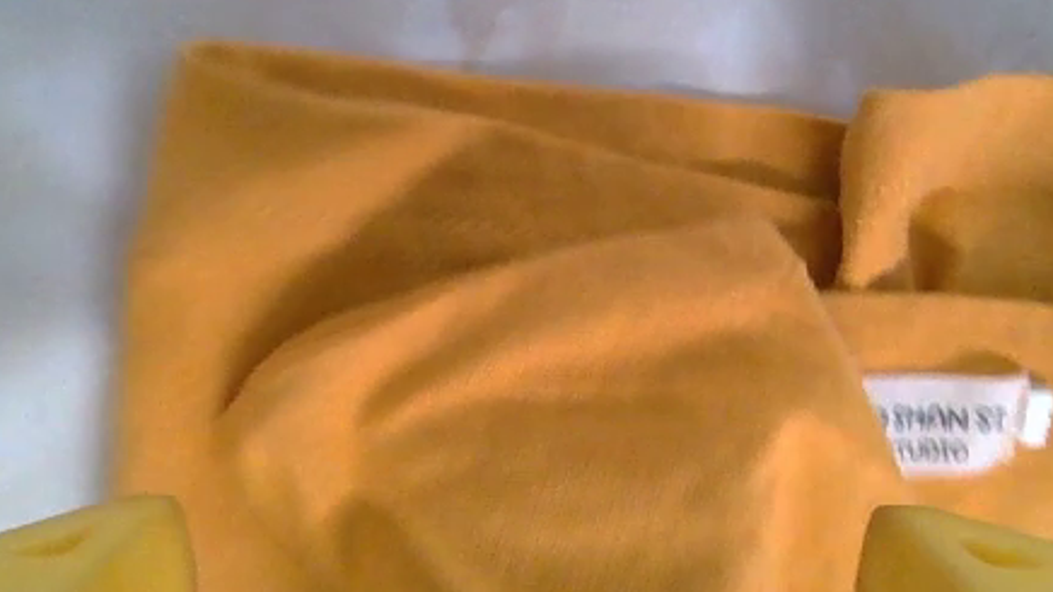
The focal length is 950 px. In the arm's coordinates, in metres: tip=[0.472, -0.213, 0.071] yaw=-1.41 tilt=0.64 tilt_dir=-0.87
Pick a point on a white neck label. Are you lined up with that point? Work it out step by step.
White neck label: at (950, 421)
Going straight down, the gripper lands at: (392, 446)
Error right in the picture ≈ 0.095 m
Error up in the picture ≈ -0.010 m, ignoring height (the point only appears above the landing spot because of the viewpoint)
Picture right, in the arm's axes = (cos(yaw), sin(yaw)) = (cos(-1.41), sin(-1.41)) = (0.160, -0.987)
Picture up, in the arm's axes = (-sin(yaw), cos(yaw)) = (0.987, 0.160)
Move = error right · picture right + error up · picture up = 0.095 · (0.160, -0.987) + (-0.010) · (0.987, 0.160) = (0.005, -0.095) m
Goal = tip + move = (0.472, -0.213) + (0.005, -0.095) = (0.477, -0.308) m
Distance to move = √(0.005² + (-0.095)²) = 0.095 m
Lined up (within 0.02 m)? 0.095 ≥ 0.02, so no
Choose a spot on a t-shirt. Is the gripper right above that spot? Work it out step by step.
T-shirt: at (559, 438)
Going straight down, the gripper lands at: (392, 446)
Error right in the picture ≈ 0.019 m
Error up in the picture ≈ 0.000 m
Picture right, in the arm's axes = (cos(yaw), sin(yaw)) = (cos(-1.41), sin(-1.41)) = (0.160, -0.987)
Picture up, in the arm's axes = (-sin(yaw), cos(yaw)) = (0.987, 0.160)
Move = error right · picture right + error up · picture up = 0.019 · (0.160, -0.987) + 0.000 · (0.987, 0.160) = (0.003, -0.019) m
Goal = tip + move = (0.472, -0.213) + (0.003, -0.019) = (0.475, -0.232) m
Distance to move = √(0.003² + (-0.019)²) = 0.019 m
Lined up (within 0.02 m)? 0.019 < 0.02, so yes
